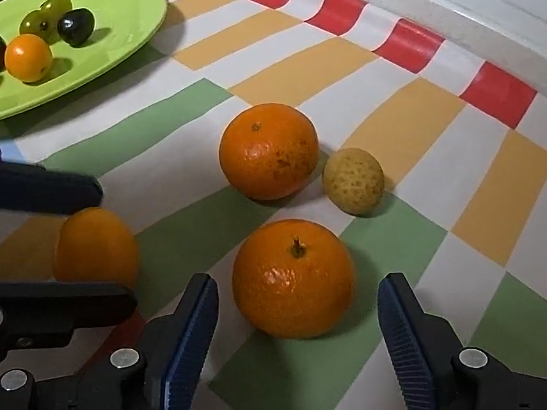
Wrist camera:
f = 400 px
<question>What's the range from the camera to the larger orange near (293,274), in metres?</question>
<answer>Maybe 0.112 m.</answer>
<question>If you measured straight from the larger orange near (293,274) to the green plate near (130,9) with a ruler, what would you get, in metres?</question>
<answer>0.254 m or so.</answer>
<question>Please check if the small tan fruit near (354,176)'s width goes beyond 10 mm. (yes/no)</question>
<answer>yes</answer>
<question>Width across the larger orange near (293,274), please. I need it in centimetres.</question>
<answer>Probably around 3.9 cm.</answer>
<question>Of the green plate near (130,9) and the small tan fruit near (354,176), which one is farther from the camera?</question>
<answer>That's the green plate.</answer>
